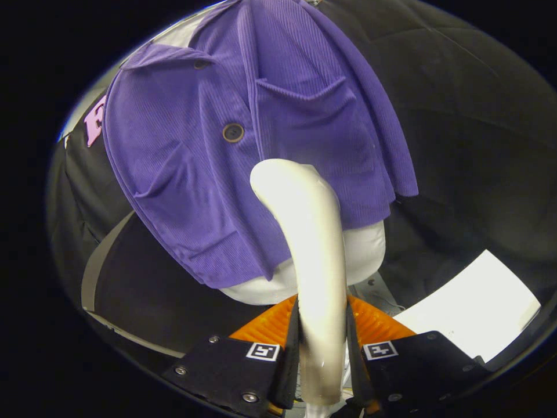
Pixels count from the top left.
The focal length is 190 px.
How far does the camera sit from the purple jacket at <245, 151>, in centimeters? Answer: 19.5 centimeters
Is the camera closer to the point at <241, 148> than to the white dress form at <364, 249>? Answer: yep
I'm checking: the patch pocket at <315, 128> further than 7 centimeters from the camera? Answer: yep
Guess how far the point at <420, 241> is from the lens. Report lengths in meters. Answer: 0.726 meters
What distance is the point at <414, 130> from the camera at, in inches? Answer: 19.1 inches
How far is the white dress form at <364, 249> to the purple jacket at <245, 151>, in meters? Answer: 0.223 meters
